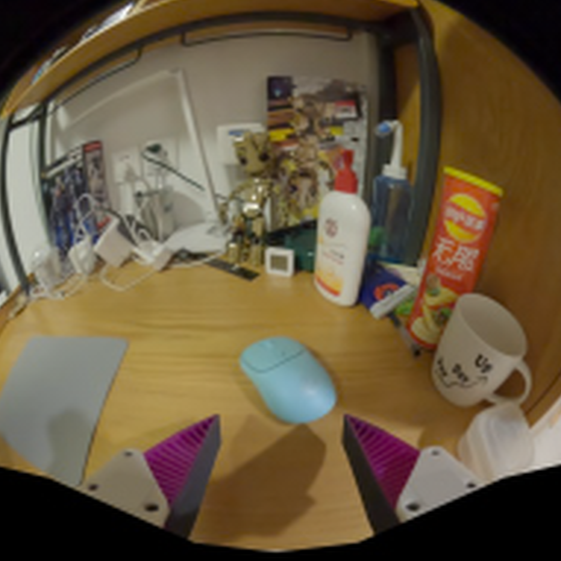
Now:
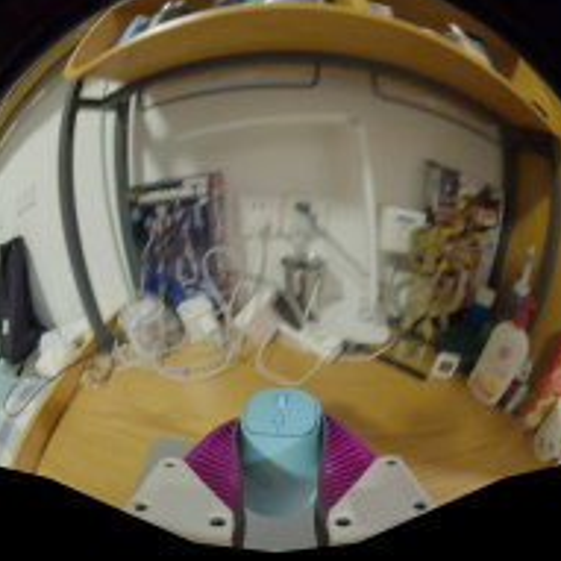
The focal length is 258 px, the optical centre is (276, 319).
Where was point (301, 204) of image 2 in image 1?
[150, 146]
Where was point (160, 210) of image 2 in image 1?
[57, 179]
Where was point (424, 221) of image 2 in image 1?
[260, 128]
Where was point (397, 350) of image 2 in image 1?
[230, 254]
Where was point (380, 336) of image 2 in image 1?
[219, 244]
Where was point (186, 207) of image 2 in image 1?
[71, 172]
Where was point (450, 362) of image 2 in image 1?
[283, 257]
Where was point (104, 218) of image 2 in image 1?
[34, 197]
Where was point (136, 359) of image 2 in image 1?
[41, 292]
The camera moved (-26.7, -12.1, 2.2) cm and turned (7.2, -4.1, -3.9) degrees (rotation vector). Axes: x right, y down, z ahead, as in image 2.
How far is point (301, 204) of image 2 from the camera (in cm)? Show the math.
In image 1: (150, 146)
Lens distortion: too large to triangulate
Estimated depth ≈ 46.6 cm
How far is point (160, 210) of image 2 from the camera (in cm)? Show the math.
In image 1: (57, 179)
Lens distortion: too large to triangulate
Estimated depth ≈ 42.1 cm
